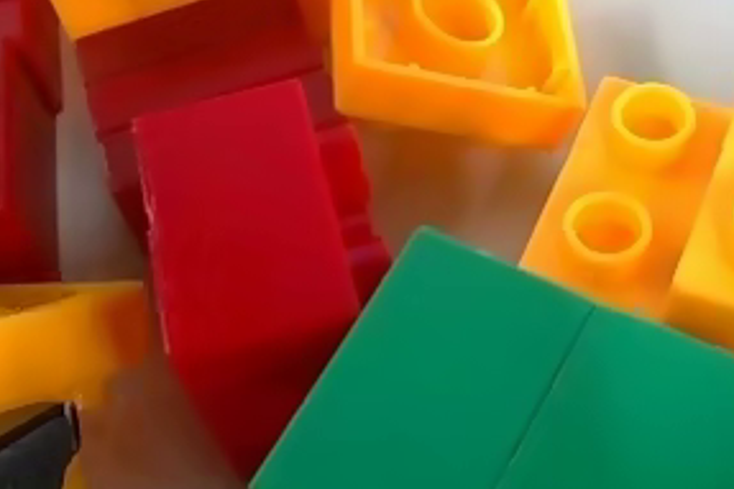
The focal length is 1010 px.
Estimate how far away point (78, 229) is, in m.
0.133
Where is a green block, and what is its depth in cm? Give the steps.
Location: (384, 467)
Opposite edges: (315, 389), (500, 470)
Apparent size = sqrt((500 - 315)^2 + (470 - 389)^2) = 202 px
Actual size: about 1.8 cm
Distance from the camera = focal length * actual size / apparent size = 1010 * 1.8 / 202 = 9.0 cm
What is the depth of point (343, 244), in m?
0.102
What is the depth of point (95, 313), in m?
0.095
